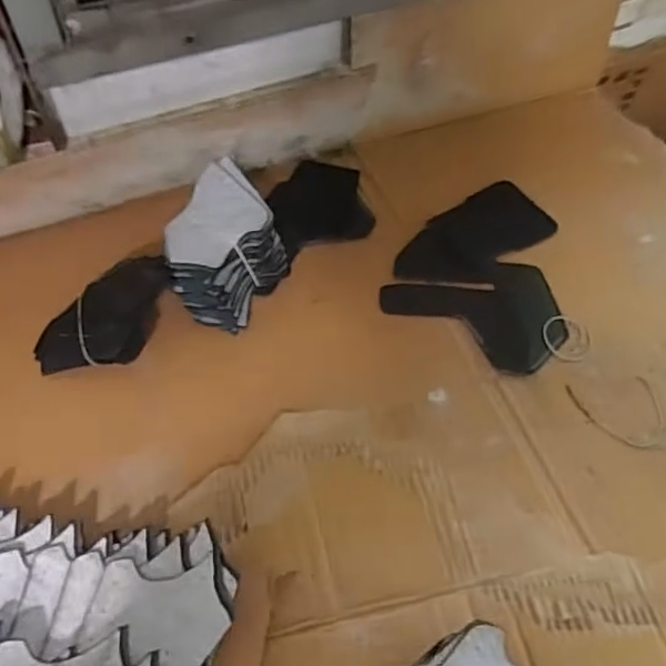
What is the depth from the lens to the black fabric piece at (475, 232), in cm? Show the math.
Edges: (400, 279), (519, 188)
Physical size across the view ≈ 17.0 cm
Size in the image = √((519 - 400)² + (279 - 188)²) = 150 px
Focal length ≈ 660 px
Distance from the camera = focal length · physical size / size in the image = 660 · 17.0 / 150 = 74.8 cm
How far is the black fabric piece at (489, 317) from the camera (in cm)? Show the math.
Edges: (386, 284), (545, 362)
Physical size across the view ≈ 18.4 cm
Size in the image = √((545 - 386)² + (362 - 284)²) = 177 px
Distance from the camera = focal length · physical size / size in the image = 660 · 18.4 / 177 = 68.6 cm
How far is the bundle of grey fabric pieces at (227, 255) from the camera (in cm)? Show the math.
Edges: (262, 197), (181, 301)
Physical size across the view ≈ 13.7 cm
Size in the image = √((262 - 181)² + (301 - 197)²) = 132 px
Distance from the camera = focal length · physical size / size in the image = 660 · 13.7 / 132 = 68.5 cm
